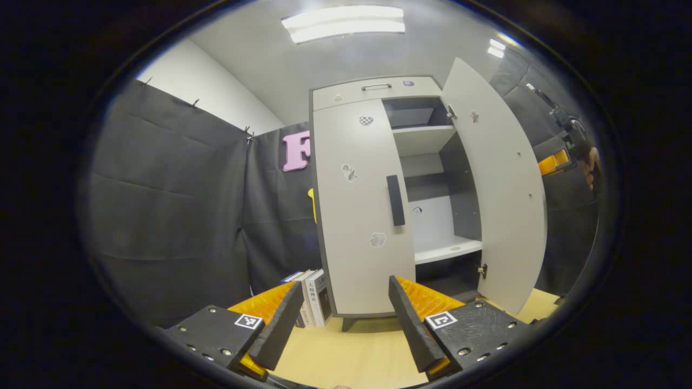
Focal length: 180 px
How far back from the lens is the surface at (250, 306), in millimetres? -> 83 mm
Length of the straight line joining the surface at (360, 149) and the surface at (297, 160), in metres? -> 0.768 m
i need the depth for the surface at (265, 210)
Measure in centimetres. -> 108.7 cm
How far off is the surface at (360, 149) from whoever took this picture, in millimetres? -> 509 mm
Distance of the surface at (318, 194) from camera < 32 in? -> Yes
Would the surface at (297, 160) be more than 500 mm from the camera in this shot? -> Yes
